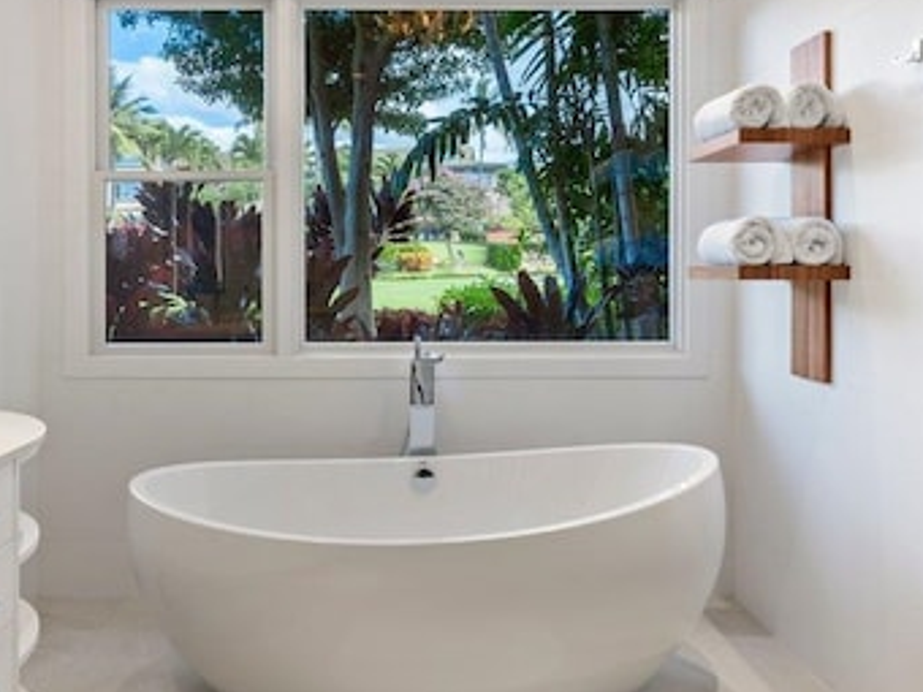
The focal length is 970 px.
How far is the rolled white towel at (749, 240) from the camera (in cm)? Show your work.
Edge pixels: (696, 243), (790, 238)
Real span ≈ 25.5 cm
Span in pixels = √((790 − 696)² + (243 − 238)²) = 94 px
Depth = focal length × real span ÷ span in pixels = 970 × 25.5 ÷ 94 = 263.1 cm
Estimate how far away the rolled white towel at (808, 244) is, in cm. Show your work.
Edge pixels: (777, 240), (844, 240)
Real span ≈ 17.9 cm
Span in pixels = 844 − 777 = 67 px
Depth = focal length × real span ÷ span in pixels = 970 × 17.9 ÷ 67 = 259.1 cm
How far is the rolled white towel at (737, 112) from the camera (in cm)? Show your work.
Edge pixels: (692, 121), (782, 100)
Real span ≈ 24.9 cm
Span in pixels = √((782 − 692)² + (121 − 100)²) = 92 px
Depth = focal length × real span ÷ span in pixels = 970 × 24.9 ÷ 92 = 262.5 cm
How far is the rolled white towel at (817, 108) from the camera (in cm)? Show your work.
Edge pixels: (781, 111), (845, 111)
Real span ≈ 17.3 cm
Span in pixels = 845 − 781 = 64 px
Depth = focal length × real span ÷ span in pixels = 970 × 17.3 ÷ 64 = 262.2 cm
